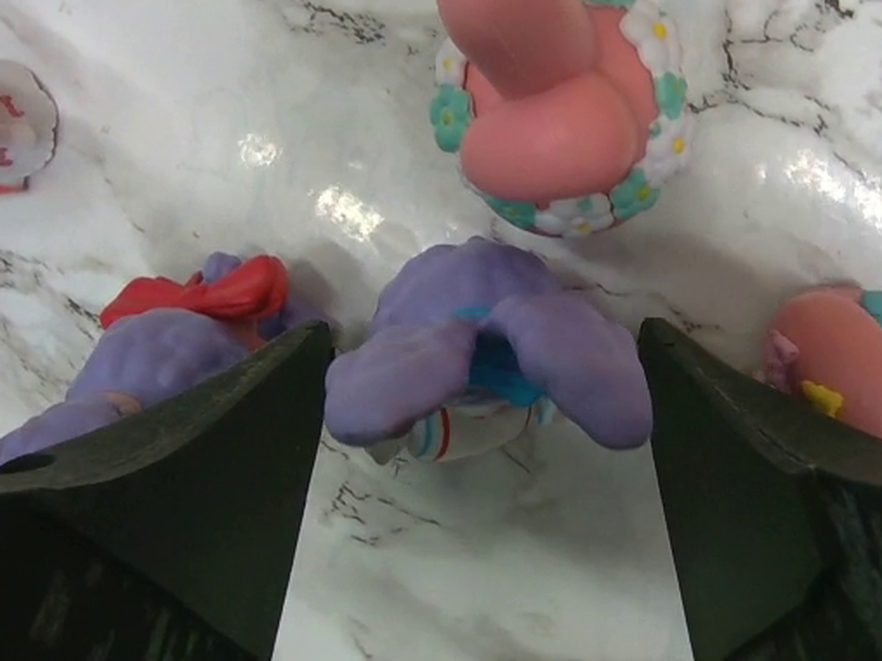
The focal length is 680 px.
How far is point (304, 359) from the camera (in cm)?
13.3
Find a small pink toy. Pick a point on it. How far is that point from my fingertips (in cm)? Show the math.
Where the fingertips would meet: pixel (482, 338), depth ≈ 14.9 cm
Small pink toy: pixel (561, 110), depth ≈ 8.9 cm
Ahead = object depth - fingertip depth = 8.9 - 14.9 = -6.0 cm
Right of the fingertips ≈ 1.3 cm
Down from the fingertips ≈ -3.8 cm
Distance = √(ahead² + right² + down²) = √((-6.0)² + 1.3² + (-3.8)²) = 7.2 cm
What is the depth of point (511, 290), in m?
0.108
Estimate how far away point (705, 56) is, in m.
0.144
